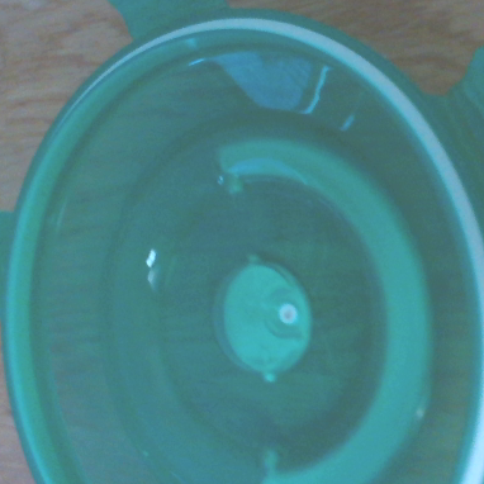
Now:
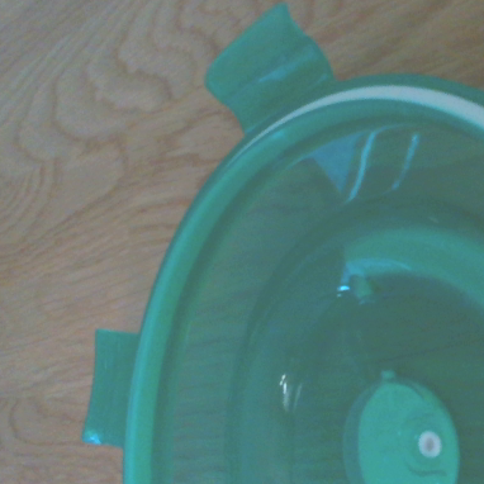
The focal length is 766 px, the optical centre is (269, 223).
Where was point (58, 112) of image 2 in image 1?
out of view
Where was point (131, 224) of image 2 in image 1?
[8, 116]
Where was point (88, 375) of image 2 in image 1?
out of view
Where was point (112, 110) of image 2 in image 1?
out of view
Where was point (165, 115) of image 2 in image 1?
[50, 17]
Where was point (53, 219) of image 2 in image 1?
out of view
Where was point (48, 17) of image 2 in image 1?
out of view
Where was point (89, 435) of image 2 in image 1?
out of view
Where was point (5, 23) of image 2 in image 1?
out of view
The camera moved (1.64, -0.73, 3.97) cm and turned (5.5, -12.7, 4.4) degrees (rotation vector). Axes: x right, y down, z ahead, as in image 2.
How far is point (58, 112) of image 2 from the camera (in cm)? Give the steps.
Same point in image 1: out of view, so can't triangulate
Depth ~ 33.5 cm
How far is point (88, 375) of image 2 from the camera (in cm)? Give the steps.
Same point in image 1: out of view, so can't triangulate
Depth ~ 30.8 cm
